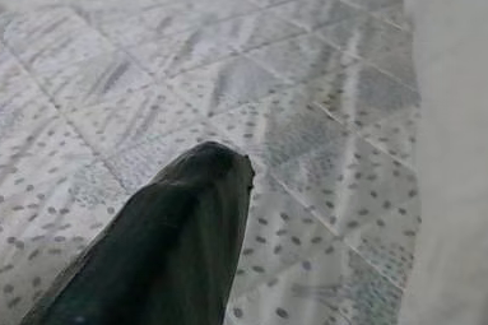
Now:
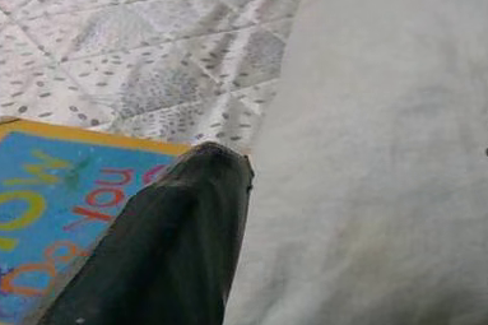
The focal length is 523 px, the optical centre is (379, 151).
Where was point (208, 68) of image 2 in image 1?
[330, 110]
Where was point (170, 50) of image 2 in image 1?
[293, 96]
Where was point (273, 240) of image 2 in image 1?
[475, 290]
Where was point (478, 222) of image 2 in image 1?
out of view
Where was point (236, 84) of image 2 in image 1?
[358, 124]
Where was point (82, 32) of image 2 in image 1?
[217, 86]
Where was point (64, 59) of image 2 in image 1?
[210, 114]
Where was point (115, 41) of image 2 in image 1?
[246, 91]
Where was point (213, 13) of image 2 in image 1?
[320, 54]
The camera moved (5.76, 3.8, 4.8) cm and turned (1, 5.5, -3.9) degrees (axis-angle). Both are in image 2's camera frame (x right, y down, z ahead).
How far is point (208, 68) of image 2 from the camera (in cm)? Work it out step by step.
Same point in image 1: (330, 110)
Lens distortion: small
Corrected for the turn = (330, 110) rotated by (-1, -5.5, 3.9) degrees = (282, 114)
Parallax in x = 282 - 208 = 74 px
Pixels from centre = 282 - 379 = -97 px
Depth = (focal length * move right - pixels from centre * move ahead) / parallax = (523 * 5.76 - (-97) * 4.8) / 74 = (3012.48 - (-465.6)) / 74 = 3478.08 / 74 = 47.0 cm
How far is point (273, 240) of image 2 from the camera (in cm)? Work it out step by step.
Same point in image 1: (475, 290)
Lens distortion: small
Corrected for the turn = (475, 290) rotated by (-1, -5.5, 3.9) degrees = (414, 303)
Parallax in x = 414 - 273 = 141 px
Pixels from centre = 414 - 379 = 35 px
Depth = (focal length * move right - pixels from centre * move ahead) / parallax = (523 * 5.76 - 35 * 4.8) / 141 = (3012.48 - 168) / 141 = 2844.48 / 141 = 20.2 cm
